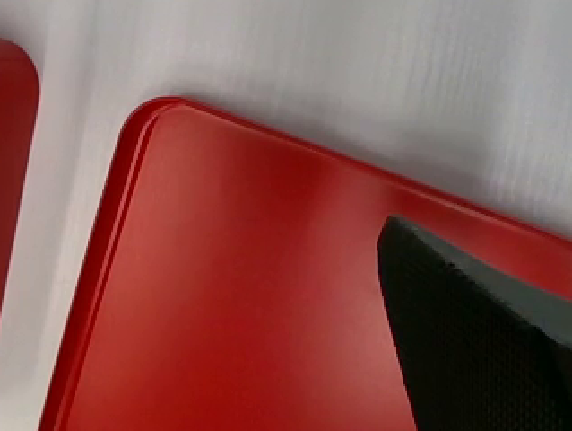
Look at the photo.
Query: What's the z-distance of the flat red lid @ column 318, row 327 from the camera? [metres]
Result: ~0.264m
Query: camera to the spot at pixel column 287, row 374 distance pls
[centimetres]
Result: ~27.1cm
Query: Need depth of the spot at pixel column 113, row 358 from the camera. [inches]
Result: ~11.5in
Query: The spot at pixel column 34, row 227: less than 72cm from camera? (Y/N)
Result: Y
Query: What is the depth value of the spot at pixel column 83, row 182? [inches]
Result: ~11.2in
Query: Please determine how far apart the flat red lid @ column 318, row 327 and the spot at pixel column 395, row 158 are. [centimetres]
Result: ~6.7cm
